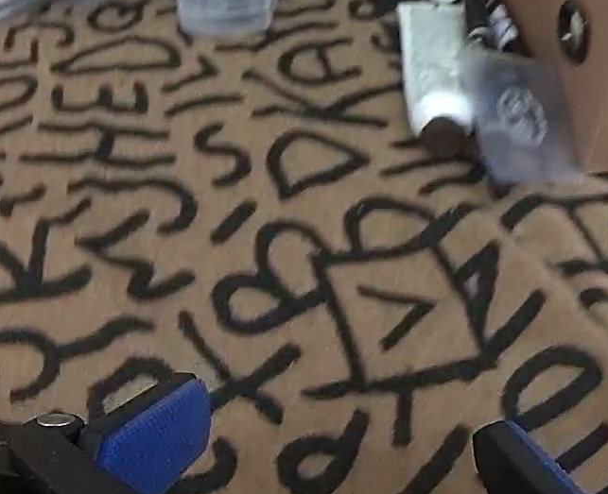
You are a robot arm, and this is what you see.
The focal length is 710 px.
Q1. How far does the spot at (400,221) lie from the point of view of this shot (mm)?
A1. 242 mm

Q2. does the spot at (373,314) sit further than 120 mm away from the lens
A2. yes

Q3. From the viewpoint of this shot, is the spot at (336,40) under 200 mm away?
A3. no

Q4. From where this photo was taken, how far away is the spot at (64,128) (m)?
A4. 0.271 m

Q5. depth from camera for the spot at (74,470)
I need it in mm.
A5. 86 mm

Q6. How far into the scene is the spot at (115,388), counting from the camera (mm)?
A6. 199 mm

